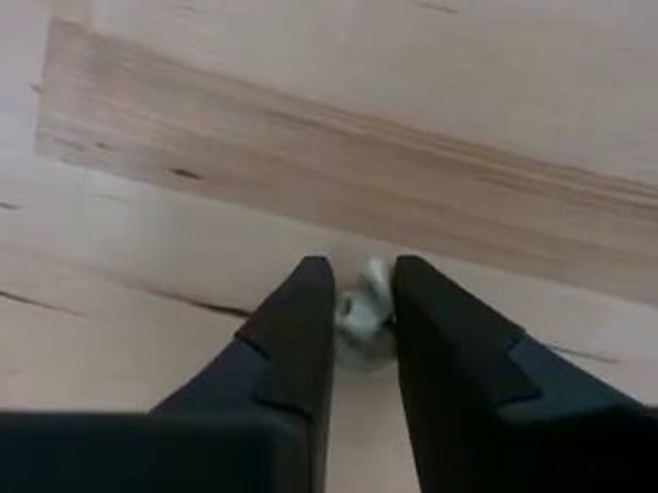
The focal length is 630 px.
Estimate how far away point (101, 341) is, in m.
0.11
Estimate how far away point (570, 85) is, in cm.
9.5
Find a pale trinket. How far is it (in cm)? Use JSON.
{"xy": [360, 311], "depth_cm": 10.4}
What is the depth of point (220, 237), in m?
0.11
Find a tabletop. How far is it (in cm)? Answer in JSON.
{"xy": [460, 60], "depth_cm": 9.6}
